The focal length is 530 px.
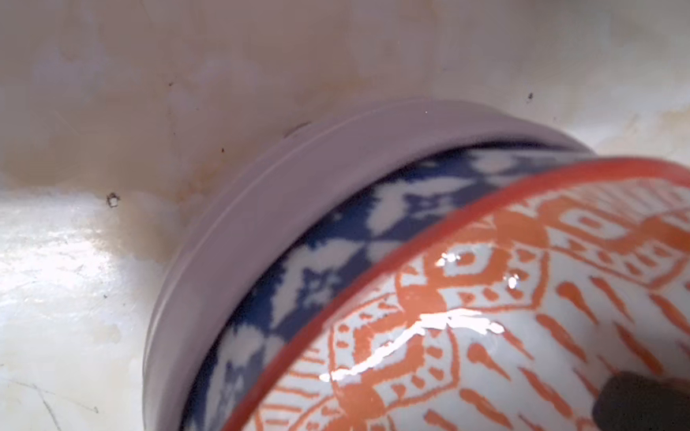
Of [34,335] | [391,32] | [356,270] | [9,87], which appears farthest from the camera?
[391,32]

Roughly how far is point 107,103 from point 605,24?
0.163 meters

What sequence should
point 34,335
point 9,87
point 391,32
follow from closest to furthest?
point 9,87
point 34,335
point 391,32

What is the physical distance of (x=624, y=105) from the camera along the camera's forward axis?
0.218 metres

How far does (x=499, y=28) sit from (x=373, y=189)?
107mm

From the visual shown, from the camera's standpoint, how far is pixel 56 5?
106 millimetres

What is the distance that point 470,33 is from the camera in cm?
16.9

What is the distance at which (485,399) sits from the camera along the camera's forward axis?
0.156m

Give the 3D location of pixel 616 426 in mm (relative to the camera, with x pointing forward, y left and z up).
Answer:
(140, -61, -46)

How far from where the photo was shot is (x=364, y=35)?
15.0cm

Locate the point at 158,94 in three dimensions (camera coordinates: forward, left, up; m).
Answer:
(0.126, 0.047, 0.028)

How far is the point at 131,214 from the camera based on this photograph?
0.134 m

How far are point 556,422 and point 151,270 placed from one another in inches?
4.51

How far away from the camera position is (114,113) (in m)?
0.122

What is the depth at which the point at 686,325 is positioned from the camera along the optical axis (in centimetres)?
13.3

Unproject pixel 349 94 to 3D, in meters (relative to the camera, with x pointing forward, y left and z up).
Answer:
(0.155, 0.000, 0.032)

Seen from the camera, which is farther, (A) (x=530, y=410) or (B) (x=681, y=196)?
(A) (x=530, y=410)

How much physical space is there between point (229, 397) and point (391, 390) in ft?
0.284

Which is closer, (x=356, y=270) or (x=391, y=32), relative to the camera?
(x=356, y=270)

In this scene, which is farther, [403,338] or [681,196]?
[403,338]

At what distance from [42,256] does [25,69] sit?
45mm

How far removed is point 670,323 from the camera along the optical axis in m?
0.135

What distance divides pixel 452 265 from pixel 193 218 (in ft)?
0.232
